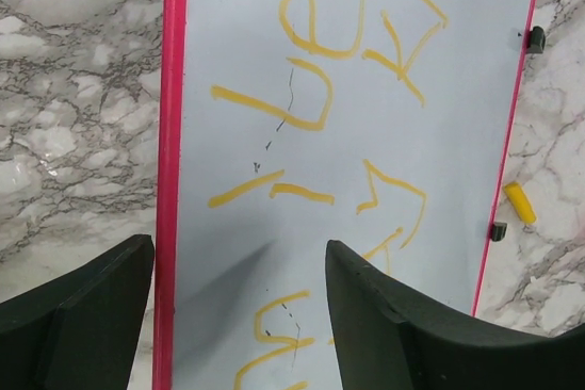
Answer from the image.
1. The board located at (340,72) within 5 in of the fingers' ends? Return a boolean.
true
